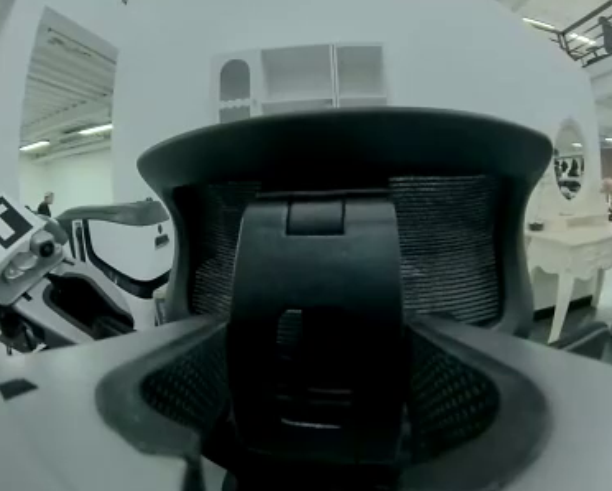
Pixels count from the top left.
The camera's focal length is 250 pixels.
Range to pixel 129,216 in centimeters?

114.9 cm

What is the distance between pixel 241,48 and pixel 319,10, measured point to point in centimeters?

57.1 cm

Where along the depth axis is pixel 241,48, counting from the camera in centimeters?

124.9 cm

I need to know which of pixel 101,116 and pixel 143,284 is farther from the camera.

pixel 101,116

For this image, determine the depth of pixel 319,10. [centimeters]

112.6 cm

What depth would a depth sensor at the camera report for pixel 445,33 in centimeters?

110.1 cm

